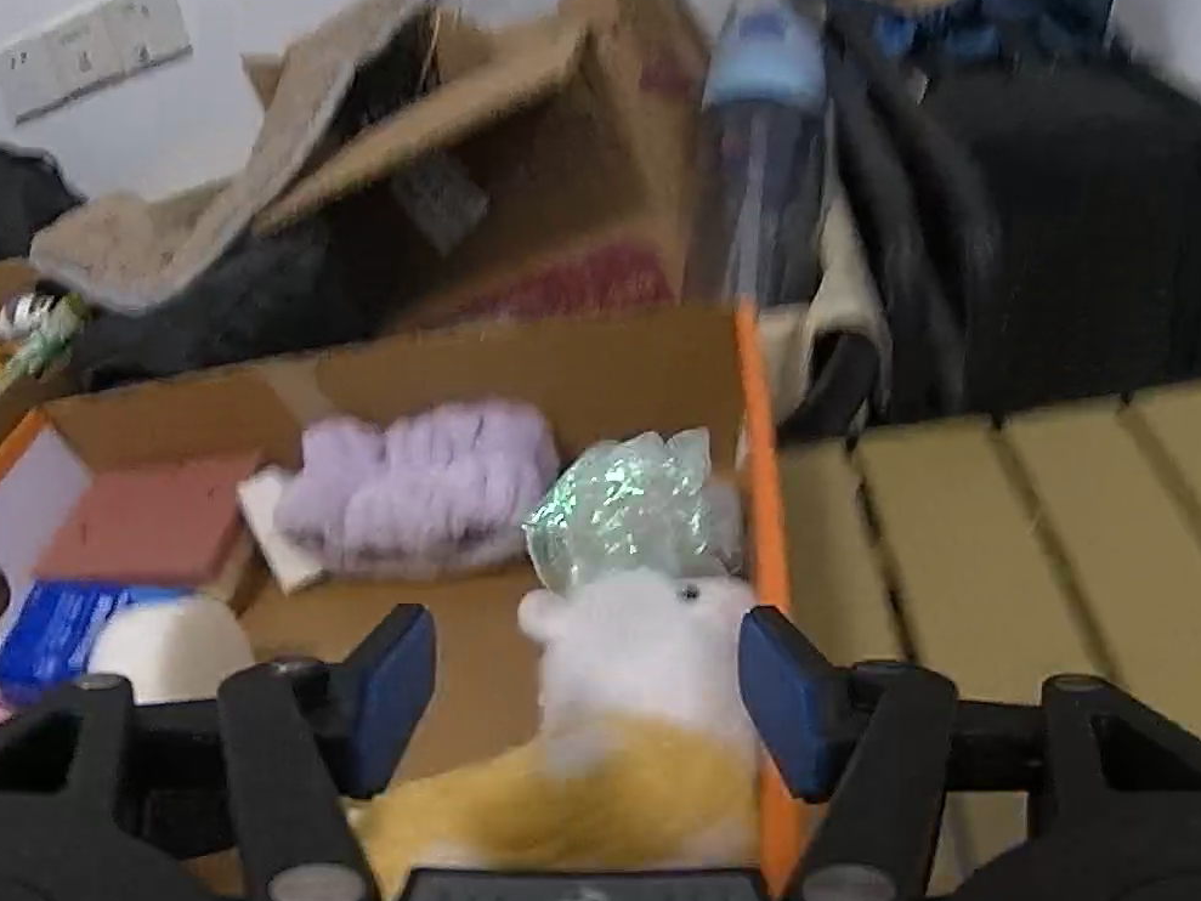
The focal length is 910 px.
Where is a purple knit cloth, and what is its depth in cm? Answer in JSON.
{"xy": [419, 497], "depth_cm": 30.9}
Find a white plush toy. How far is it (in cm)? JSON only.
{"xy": [635, 776], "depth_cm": 18.2}
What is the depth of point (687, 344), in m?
0.32
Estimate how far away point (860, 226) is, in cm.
41.8
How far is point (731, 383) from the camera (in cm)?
32.5
